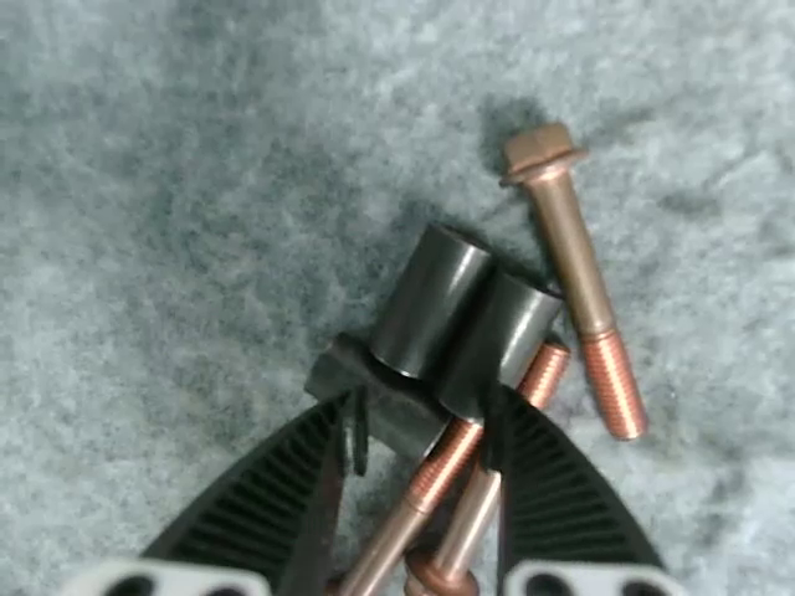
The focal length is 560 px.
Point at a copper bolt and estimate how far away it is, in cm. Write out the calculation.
Position in the image: (542, 154)
Edge pixels: (535, 131), (600, 408)
Size in pixels = √((600 - 535)² + (408 - 131)²) = 285 px
Real size ≈ 6.6 cm
Depth = focal length · real size / size in pixels = 560 · 6.6 / 285 = 13.0 cm
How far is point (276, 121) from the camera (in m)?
0.142
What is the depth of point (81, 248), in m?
0.157
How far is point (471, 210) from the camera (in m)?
0.135
